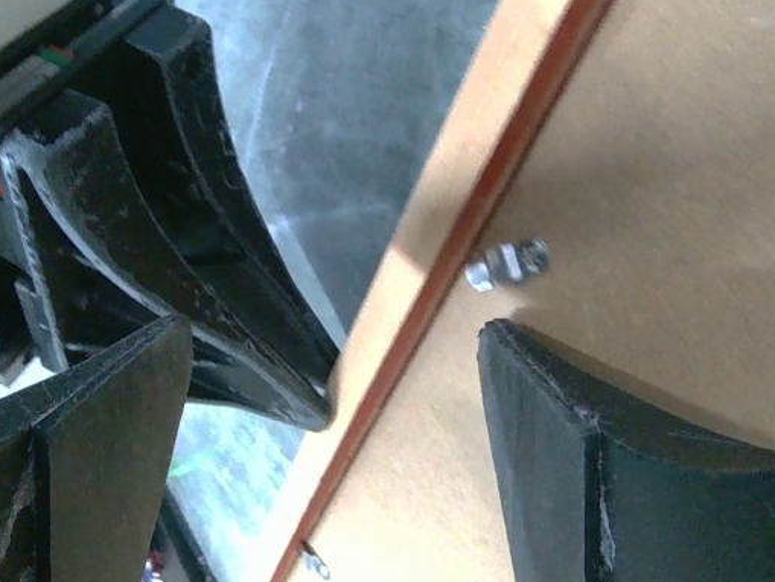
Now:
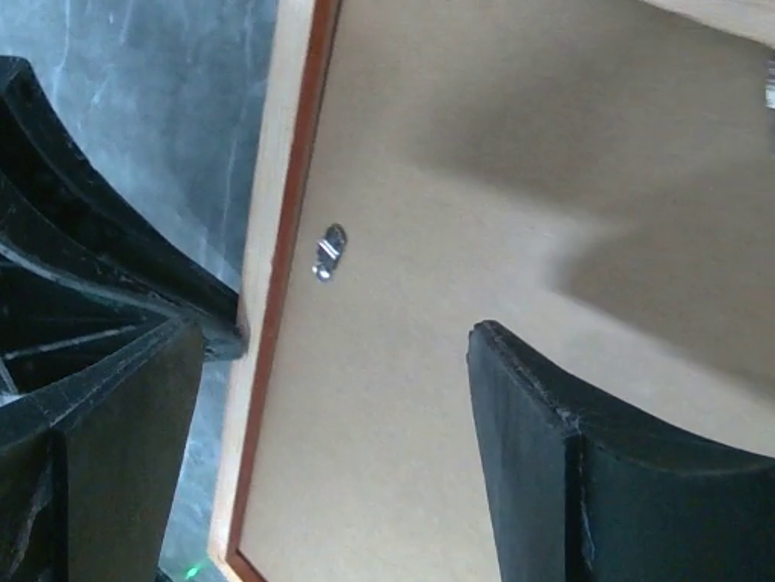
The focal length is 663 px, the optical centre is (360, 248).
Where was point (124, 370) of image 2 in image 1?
on the gripper
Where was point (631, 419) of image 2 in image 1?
on the gripper
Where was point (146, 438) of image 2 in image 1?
on the gripper
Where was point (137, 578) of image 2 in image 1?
on the gripper
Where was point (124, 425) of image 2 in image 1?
on the gripper
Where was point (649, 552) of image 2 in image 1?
on the gripper
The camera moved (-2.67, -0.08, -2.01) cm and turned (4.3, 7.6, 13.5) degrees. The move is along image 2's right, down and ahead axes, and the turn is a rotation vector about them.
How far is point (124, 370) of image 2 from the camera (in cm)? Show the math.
In image 1: it moves with the camera, so can't triangulate
Depth by eye ≈ 10.6 cm
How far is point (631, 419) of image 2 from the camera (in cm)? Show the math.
In image 1: it moves with the camera, so can't triangulate
Depth by eye ≈ 8.6 cm
